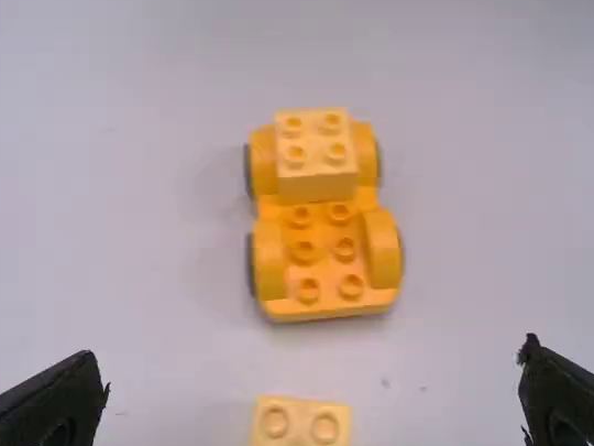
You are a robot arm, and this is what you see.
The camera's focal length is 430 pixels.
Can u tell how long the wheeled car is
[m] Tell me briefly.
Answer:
Somewhere around 0.088 m.
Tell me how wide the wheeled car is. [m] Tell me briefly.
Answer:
Something like 0.055 m.
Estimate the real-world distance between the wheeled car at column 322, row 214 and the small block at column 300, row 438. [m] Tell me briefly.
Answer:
Approximately 0.084 m.
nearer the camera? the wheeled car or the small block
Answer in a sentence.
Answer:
It's the small block.
